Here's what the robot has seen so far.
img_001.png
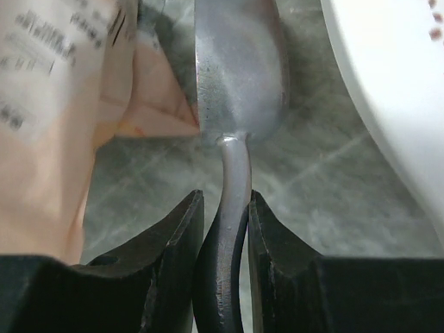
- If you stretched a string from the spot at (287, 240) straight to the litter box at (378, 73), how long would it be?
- Roughly 7.4 centimetres.
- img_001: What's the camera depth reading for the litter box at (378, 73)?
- That's 12.2 centimetres.
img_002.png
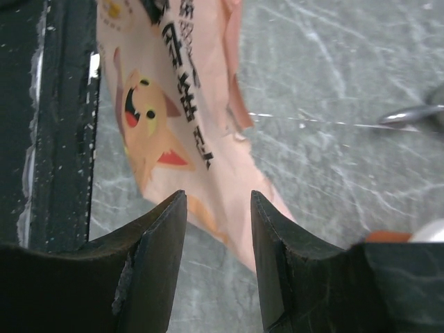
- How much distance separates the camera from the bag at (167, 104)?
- The depth is 19.9 centimetres.
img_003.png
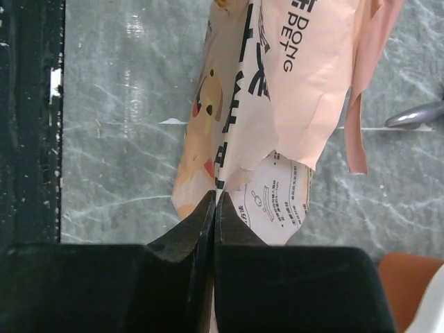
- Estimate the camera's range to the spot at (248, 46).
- Estimated at 11.9 centimetres.
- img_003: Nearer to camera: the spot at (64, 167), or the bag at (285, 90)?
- The bag at (285, 90) sits closer.
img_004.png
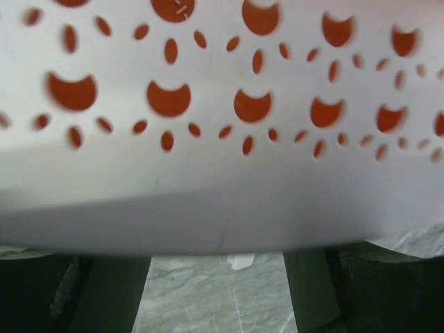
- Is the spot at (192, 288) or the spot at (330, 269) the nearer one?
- That would be the spot at (330, 269).
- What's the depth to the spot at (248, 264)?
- Estimated at 22.5 centimetres.
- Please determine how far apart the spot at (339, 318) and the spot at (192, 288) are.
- About 17.8 centimetres apart.
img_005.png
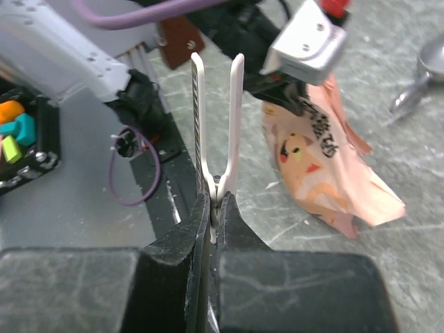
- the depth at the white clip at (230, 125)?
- Estimated at 13.5 centimetres.
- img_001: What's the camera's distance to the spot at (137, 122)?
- Maybe 22.8 centimetres.
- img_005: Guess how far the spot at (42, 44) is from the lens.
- About 39.2 centimetres.
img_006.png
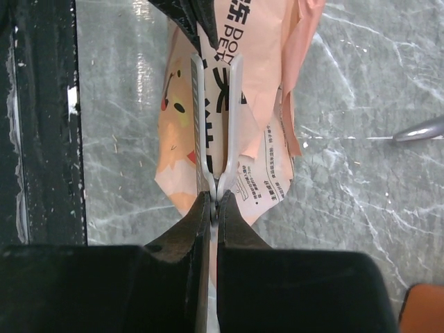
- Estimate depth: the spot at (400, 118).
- 32.4 centimetres or so.
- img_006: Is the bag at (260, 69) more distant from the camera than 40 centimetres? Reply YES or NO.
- NO.
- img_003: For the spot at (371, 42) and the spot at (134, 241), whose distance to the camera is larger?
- The spot at (134, 241) is further away.
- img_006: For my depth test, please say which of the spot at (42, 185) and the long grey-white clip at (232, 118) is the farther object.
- The spot at (42, 185) is the farther one.
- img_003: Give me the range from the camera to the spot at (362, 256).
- I'd estimate 3.4 centimetres.
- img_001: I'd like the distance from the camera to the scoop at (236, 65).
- About 13.4 centimetres from the camera.
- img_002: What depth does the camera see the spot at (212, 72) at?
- It's about 22.0 centimetres away.
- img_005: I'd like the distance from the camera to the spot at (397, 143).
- About 45.0 centimetres from the camera.
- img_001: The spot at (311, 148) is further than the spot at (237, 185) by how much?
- 11.0 centimetres farther.
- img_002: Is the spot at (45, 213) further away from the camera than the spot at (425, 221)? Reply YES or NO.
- NO.
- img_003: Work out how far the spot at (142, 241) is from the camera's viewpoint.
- I'd estimate 29.2 centimetres.
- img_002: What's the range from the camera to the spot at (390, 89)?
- 37.8 centimetres, roughly.
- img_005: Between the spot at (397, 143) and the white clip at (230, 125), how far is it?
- Around 42.4 centimetres.
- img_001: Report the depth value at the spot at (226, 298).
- 11.1 centimetres.
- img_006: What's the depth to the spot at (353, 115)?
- That's 32.0 centimetres.
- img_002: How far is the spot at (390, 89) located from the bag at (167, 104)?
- That's roughly 33.2 centimetres.
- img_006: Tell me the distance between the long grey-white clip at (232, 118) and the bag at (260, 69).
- I'd say 7.2 centimetres.
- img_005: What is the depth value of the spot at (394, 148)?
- Its depth is about 44.9 centimetres.
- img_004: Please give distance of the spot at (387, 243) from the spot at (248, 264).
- Roughly 13.2 centimetres.
